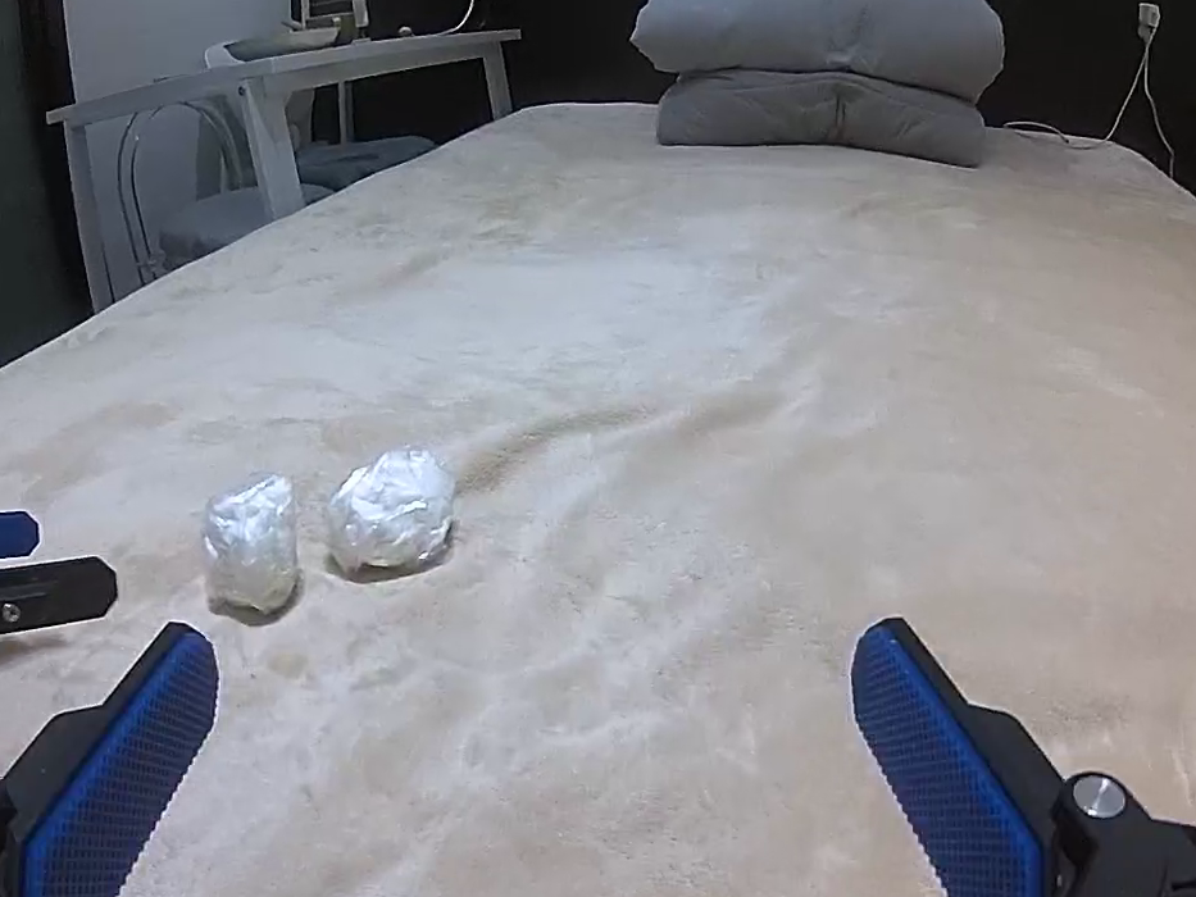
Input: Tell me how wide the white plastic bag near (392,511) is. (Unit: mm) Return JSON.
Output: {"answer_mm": 57}
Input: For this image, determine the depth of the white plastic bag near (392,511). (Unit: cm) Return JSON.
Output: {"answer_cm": 34.8}
